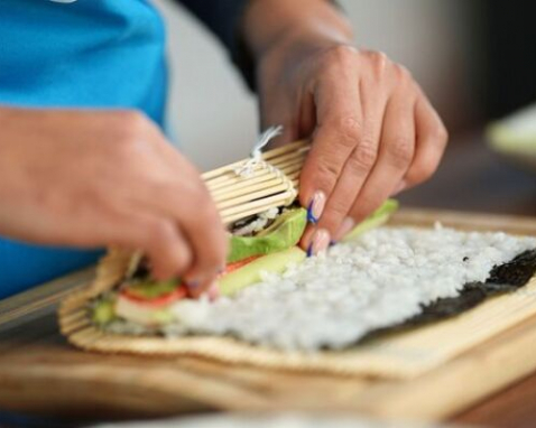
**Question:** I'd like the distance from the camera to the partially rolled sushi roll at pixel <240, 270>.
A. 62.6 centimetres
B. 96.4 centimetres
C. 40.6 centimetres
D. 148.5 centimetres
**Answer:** B

